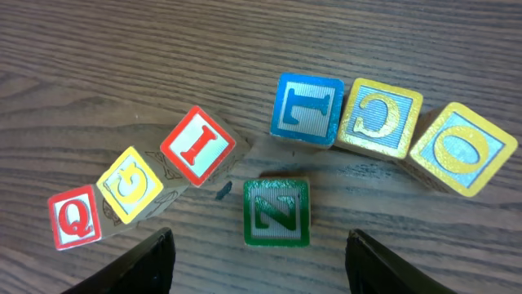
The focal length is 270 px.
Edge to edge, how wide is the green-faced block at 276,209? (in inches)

1.1 inches

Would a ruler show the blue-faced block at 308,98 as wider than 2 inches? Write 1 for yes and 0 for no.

0

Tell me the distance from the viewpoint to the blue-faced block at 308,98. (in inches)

4.6 inches

